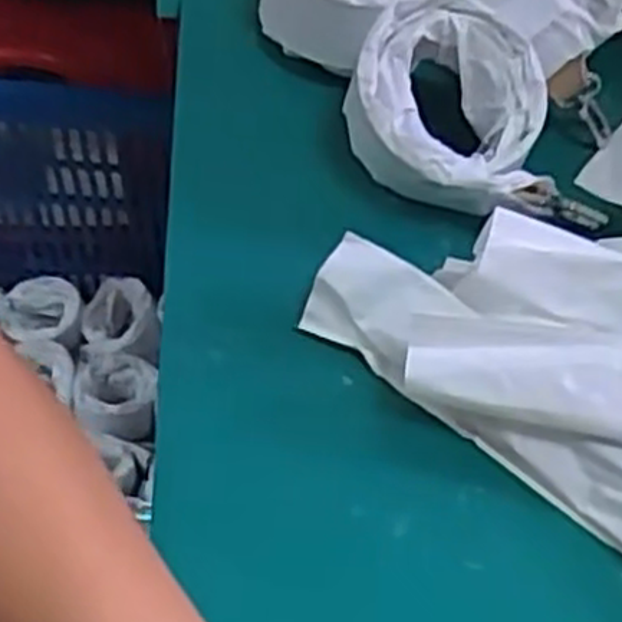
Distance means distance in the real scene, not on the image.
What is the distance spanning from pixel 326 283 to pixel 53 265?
87.1 cm

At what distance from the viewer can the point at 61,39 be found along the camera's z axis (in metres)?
1.081

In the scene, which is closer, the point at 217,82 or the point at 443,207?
the point at 443,207

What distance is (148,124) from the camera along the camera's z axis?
3.388 feet

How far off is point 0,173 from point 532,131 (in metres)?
0.813

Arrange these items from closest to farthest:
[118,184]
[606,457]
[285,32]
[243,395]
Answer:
[606,457]
[243,395]
[285,32]
[118,184]

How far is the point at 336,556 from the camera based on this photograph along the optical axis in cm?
41.9

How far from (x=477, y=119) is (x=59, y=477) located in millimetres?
285

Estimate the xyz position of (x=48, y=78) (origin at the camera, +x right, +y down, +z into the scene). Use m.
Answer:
(-0.282, -0.250, 1.090)

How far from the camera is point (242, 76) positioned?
0.598m

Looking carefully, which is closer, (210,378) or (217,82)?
(210,378)

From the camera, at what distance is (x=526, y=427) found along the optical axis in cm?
42.0

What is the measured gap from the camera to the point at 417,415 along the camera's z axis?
0.452m

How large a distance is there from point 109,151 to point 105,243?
0.573 ft

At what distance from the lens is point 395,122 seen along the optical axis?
47.8 centimetres

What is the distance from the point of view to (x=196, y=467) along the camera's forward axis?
1.473ft

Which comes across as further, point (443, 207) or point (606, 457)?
point (443, 207)

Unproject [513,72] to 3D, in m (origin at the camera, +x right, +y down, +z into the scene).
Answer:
(0.098, -0.115, 0.492)

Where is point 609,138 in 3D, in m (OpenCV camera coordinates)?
(0.160, -0.092, 0.546)

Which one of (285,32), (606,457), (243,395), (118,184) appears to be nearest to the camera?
(606,457)

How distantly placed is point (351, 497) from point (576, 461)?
0.306 feet

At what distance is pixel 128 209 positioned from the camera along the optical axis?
3.847 ft

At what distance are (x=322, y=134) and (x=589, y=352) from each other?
0.209m
